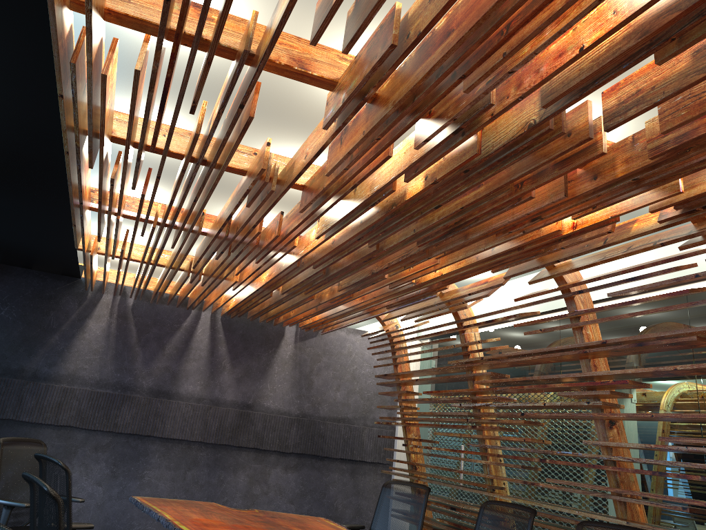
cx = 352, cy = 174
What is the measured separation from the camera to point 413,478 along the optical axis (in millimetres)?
6733

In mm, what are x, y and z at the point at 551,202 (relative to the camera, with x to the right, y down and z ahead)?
(1152, 164, 3503)

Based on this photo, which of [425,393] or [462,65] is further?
[425,393]

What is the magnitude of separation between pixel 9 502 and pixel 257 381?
4.07m

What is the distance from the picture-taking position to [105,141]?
3518 millimetres

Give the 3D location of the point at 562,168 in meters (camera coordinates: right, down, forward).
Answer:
(1.09, -0.03, 3.16)

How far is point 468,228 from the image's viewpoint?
13.3ft

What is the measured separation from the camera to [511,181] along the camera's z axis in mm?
3334

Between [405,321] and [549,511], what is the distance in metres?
3.77

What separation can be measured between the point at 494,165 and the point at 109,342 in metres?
6.47

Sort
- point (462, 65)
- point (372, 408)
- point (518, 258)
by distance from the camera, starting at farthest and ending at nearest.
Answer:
point (372, 408) → point (518, 258) → point (462, 65)

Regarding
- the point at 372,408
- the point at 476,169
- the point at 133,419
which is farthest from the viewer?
the point at 372,408

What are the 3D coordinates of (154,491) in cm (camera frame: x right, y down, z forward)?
(-246, 393, 750)

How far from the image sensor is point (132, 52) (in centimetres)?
377

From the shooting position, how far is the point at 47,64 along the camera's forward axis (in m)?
2.99

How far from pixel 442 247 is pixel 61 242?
13.2 feet

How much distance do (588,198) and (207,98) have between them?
2548 millimetres

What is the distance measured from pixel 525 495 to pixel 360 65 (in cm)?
571

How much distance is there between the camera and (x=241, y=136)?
3.19 metres

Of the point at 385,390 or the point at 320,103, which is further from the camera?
the point at 385,390

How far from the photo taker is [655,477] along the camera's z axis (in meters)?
5.04

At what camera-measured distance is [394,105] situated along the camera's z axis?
8.96 feet

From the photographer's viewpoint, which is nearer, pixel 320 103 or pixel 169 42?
pixel 169 42
